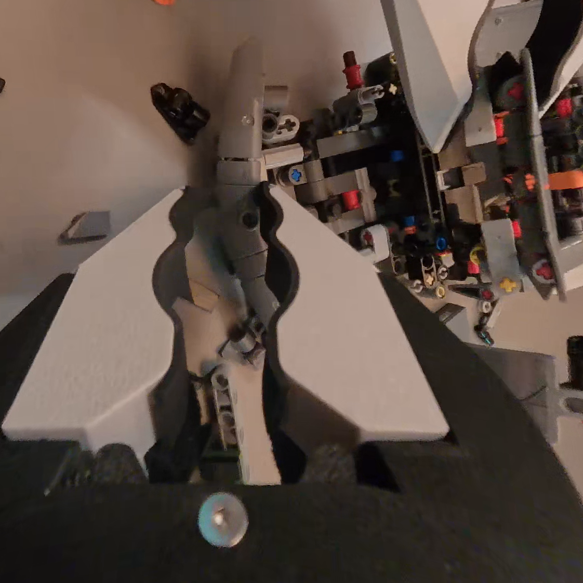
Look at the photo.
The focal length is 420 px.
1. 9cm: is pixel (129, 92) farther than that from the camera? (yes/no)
yes
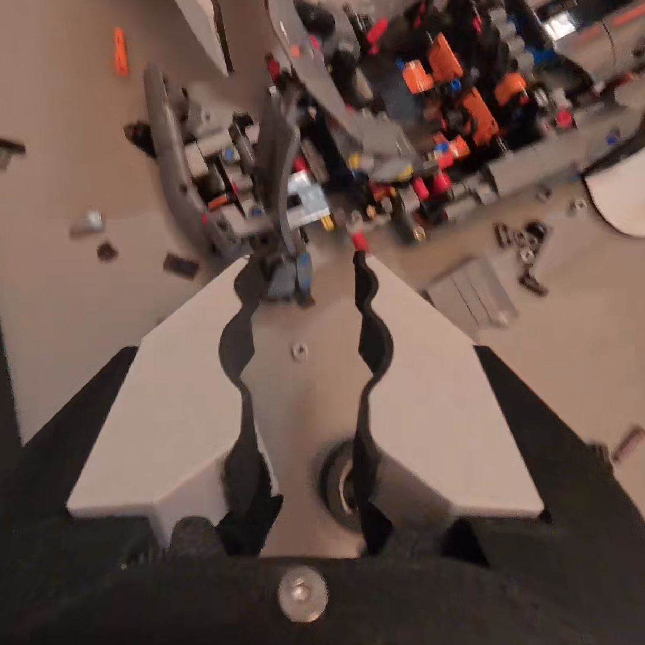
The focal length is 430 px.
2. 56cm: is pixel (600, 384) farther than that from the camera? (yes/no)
no
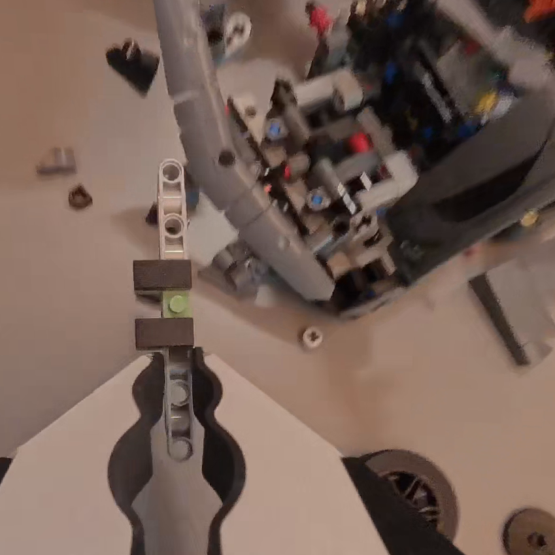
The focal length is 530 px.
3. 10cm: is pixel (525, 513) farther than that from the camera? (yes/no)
yes
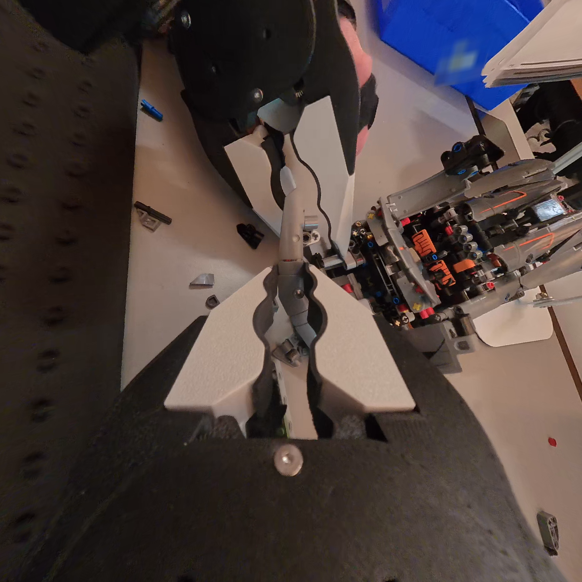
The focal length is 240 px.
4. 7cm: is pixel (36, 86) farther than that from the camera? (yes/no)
yes
